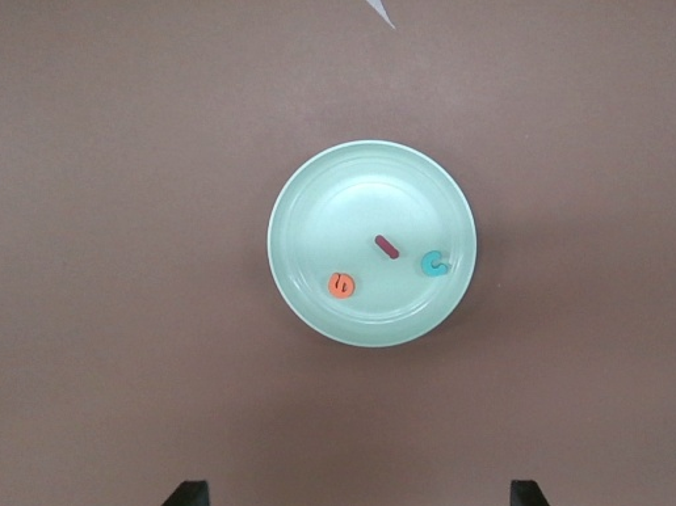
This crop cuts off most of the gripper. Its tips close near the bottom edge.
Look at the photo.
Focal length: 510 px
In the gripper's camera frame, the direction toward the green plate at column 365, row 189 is up.
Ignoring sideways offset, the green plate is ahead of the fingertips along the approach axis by 13.0 inches.
